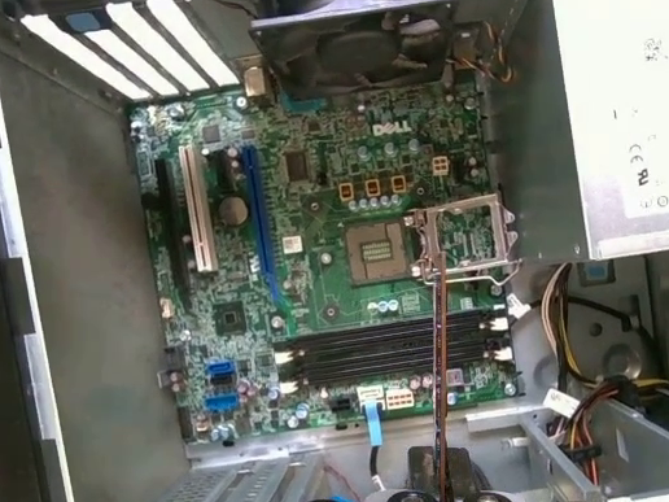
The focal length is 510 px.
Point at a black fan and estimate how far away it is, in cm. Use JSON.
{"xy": [354, 40], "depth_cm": 24.7}
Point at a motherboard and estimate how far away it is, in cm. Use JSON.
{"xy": [281, 203], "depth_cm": 36.0}
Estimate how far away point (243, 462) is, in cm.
37.4
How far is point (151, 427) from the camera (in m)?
0.331
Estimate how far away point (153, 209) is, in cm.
35.8
